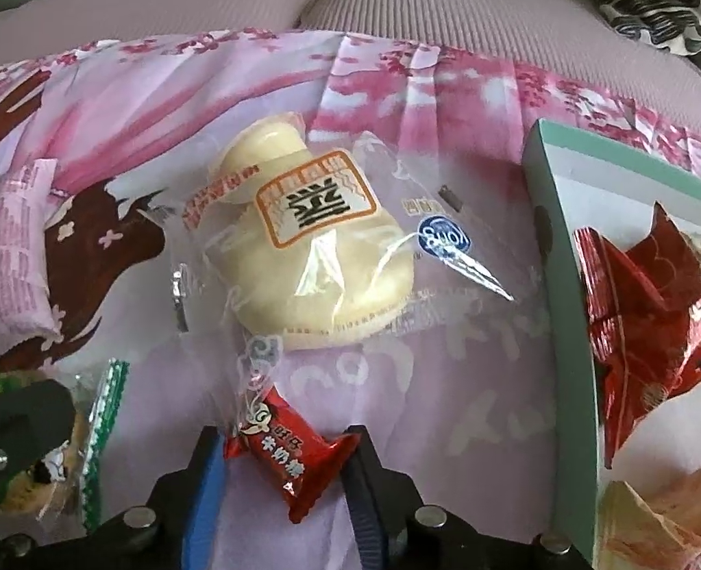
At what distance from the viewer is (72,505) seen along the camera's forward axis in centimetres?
9.8

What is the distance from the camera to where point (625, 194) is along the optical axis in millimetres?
190

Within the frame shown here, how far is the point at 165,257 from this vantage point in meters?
0.15

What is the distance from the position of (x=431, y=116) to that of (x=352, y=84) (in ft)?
0.17

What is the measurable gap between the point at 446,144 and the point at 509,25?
0.806ft

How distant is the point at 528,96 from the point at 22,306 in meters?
0.29

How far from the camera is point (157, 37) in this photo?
295 mm

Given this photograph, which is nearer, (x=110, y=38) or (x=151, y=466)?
(x=151, y=466)

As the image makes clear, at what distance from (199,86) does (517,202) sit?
0.628 ft

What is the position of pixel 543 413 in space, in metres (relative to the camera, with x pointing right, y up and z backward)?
(0.066, -0.041, -0.127)

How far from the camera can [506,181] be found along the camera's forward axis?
0.19m

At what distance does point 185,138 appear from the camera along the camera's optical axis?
198mm

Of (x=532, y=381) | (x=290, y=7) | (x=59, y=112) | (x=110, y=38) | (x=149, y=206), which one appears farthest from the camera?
(x=290, y=7)

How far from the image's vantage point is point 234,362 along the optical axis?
0.375 feet

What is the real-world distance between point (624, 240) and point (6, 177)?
284 millimetres

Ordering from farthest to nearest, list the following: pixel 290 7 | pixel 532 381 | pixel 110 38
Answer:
pixel 290 7, pixel 110 38, pixel 532 381

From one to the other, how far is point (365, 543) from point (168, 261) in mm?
125

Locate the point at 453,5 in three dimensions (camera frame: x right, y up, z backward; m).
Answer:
(0.113, 0.277, -0.345)

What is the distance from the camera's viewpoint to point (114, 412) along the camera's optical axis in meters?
0.12

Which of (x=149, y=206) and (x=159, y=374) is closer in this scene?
(x=159, y=374)

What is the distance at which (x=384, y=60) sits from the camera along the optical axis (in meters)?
0.26

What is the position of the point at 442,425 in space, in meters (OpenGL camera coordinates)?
(0.029, -0.043, -0.124)
